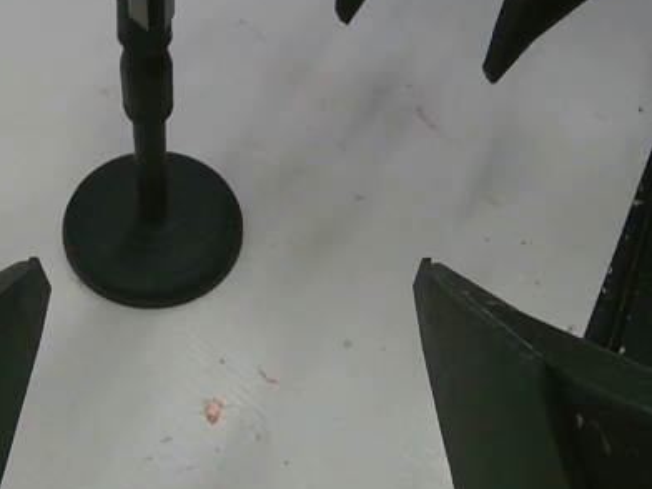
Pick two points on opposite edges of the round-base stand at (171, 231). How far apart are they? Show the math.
Physical size ≈ 10.7 cm
Edges: (64, 231), (242, 231)
Size in the image = 242 - 64 = 178 px
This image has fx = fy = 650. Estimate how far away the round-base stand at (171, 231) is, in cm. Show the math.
Depth = focal length * physical size / size in the image = 650 * 10.7 / 178 = 39.1 cm
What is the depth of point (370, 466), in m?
0.336
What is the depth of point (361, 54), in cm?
52.9
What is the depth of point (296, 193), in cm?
43.7
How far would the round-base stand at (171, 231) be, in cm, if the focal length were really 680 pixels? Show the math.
Depth = focal length * physical size / size in the image = 680 * 10.7 / 178 = 40.9 cm
